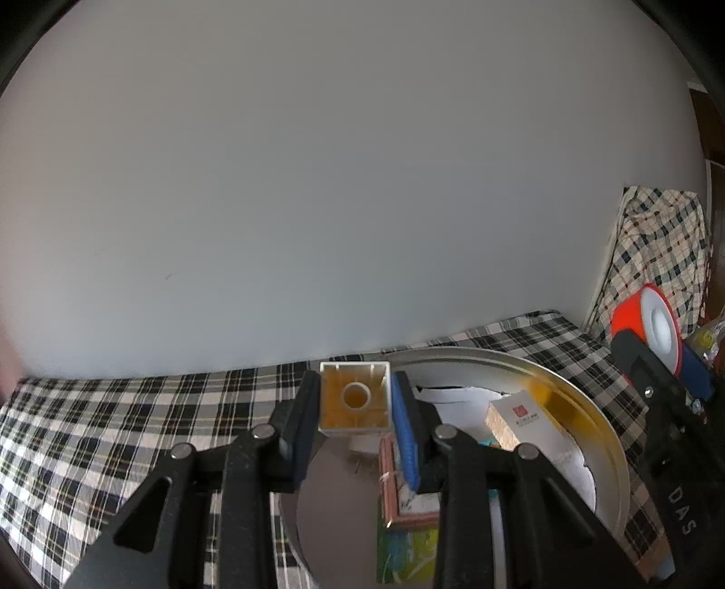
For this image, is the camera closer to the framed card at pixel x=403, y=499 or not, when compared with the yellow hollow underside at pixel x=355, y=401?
no
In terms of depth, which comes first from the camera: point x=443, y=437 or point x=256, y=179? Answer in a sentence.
Point x=443, y=437 is in front.
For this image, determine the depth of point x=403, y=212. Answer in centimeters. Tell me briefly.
Estimated at 30.5 cm.
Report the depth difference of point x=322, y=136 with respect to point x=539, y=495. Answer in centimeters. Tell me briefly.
Roughly 20.2 cm farther from the camera.
